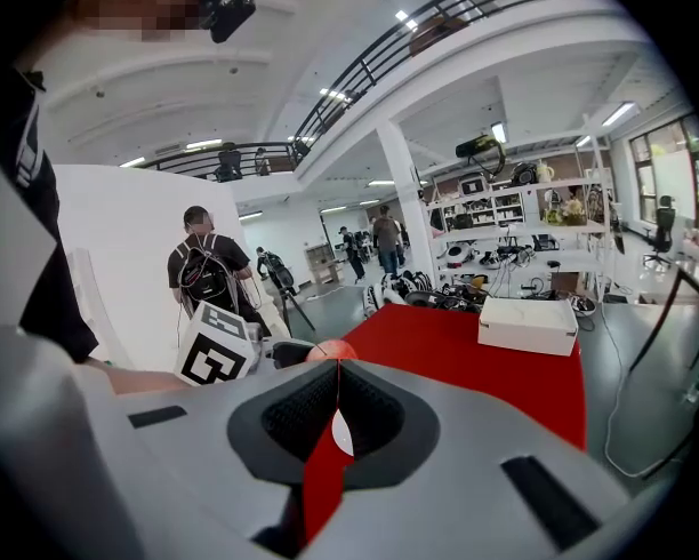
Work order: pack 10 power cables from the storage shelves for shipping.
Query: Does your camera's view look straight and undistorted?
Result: No, the wide-angle lens bends straight lines and darkens the corners of the picture.
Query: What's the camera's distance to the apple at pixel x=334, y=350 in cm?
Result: 24
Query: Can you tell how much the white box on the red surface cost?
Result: No, I can't tell its price from the photo.
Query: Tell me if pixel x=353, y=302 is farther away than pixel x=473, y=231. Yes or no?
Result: yes
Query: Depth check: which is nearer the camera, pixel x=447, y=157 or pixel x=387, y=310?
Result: pixel x=387, y=310
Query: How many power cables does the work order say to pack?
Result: 10 power cables
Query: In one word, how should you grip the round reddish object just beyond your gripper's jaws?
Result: Gently
